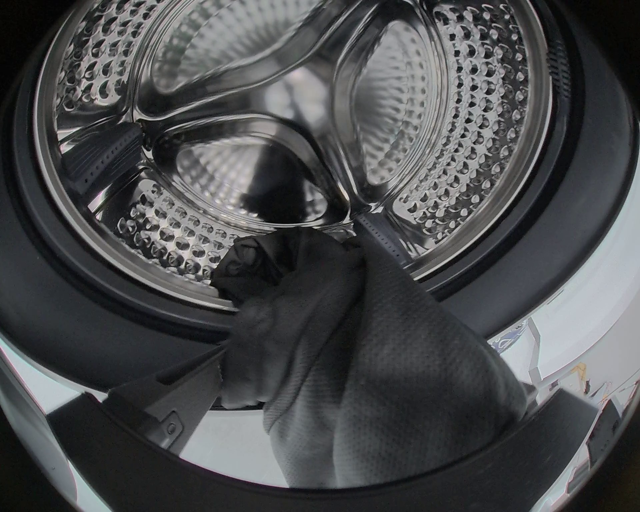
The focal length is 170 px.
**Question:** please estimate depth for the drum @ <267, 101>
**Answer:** 6.5 in

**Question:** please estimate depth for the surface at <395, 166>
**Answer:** 11.0 in

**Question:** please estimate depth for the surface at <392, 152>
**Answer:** 10.4 in

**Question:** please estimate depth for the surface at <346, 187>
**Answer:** 11.3 in

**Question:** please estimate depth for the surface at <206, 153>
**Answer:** 8.4 in

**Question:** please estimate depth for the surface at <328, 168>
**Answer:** 10.0 in

